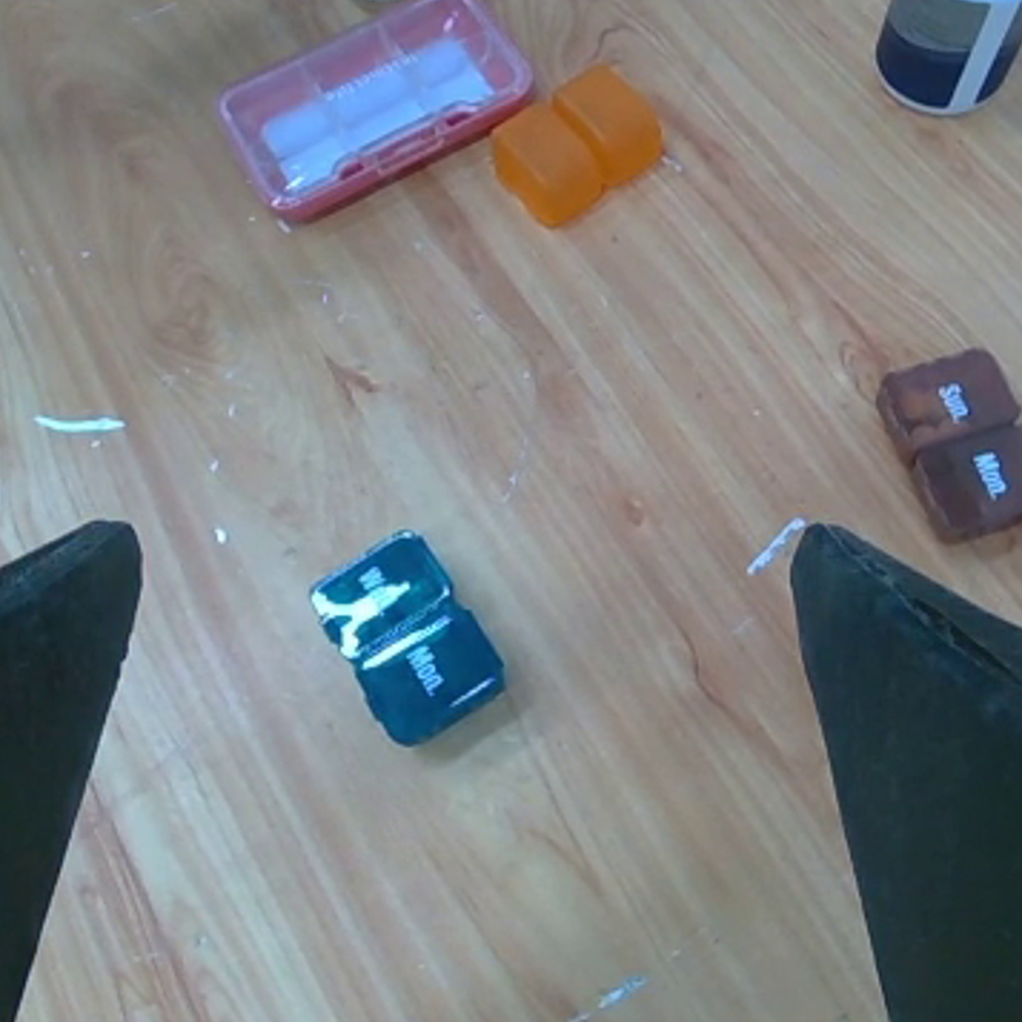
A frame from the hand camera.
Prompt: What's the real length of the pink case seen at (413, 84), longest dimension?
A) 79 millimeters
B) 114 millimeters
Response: B)

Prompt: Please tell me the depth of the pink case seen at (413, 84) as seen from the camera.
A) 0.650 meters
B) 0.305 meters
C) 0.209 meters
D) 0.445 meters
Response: D)

